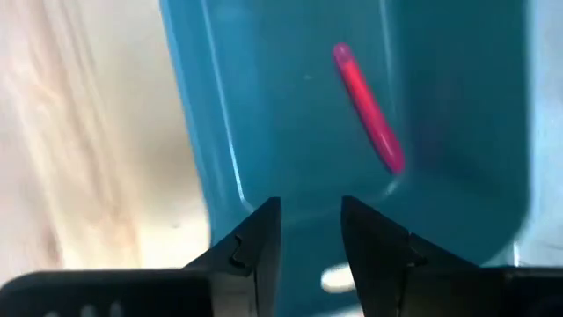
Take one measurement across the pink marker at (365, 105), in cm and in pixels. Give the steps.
Actual size: about 9.2 cm
Endpoints: (334, 46), (400, 171)
Apparent size = sqrt((400 - 334)^2 + (171 - 46)^2) = 141 px
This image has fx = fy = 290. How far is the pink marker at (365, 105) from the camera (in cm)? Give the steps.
Depth = focal length * actual size / apparent size = 290 * 9.2 / 141 = 18.9 cm
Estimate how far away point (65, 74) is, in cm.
15.7
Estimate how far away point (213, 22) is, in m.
0.166
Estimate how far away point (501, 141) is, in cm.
13.4
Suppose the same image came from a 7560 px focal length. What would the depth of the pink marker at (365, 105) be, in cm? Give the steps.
Depth = focal length * actual size / apparent size = 7560 * 9.2 / 141 = 493.3 cm
